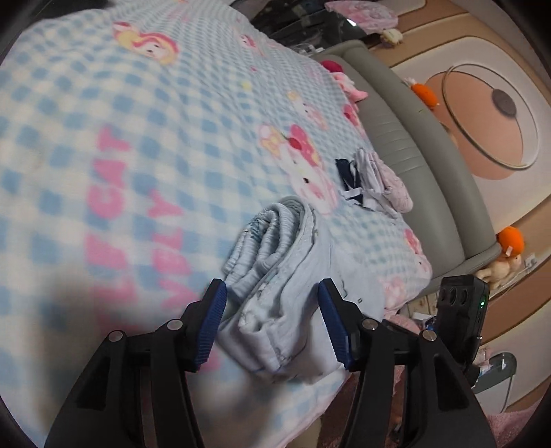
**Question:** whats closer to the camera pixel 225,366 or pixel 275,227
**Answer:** pixel 225,366

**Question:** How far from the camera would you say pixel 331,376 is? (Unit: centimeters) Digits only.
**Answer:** 16.0

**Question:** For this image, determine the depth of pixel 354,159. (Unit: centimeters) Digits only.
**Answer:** 49.7

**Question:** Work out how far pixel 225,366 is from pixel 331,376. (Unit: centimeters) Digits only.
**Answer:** 12.0

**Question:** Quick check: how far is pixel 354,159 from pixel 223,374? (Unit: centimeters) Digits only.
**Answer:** 53.6

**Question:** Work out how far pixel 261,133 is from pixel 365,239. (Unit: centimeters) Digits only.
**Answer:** 29.2

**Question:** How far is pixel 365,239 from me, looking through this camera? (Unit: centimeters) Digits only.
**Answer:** 40.4

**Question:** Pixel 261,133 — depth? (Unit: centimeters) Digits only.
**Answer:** 26.8

